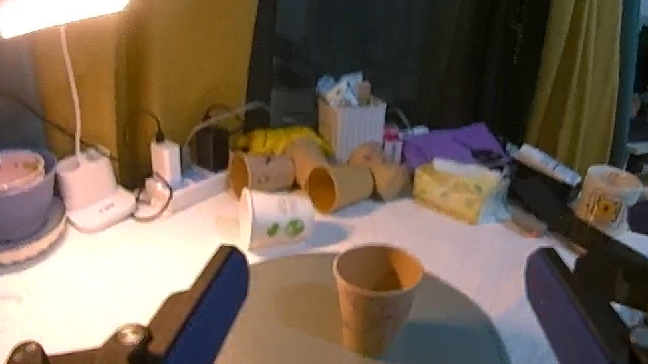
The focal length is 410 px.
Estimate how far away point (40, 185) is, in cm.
35.8
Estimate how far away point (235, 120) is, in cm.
67.2
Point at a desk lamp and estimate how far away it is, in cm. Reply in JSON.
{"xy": [94, 200], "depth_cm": 46.8}
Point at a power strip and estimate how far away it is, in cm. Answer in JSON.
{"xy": [198, 185], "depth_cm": 56.4}
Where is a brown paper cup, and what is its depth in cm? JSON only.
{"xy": [377, 278], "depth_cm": 36.5}
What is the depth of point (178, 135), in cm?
58.4
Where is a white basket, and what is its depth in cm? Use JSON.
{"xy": [347, 127], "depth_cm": 70.8}
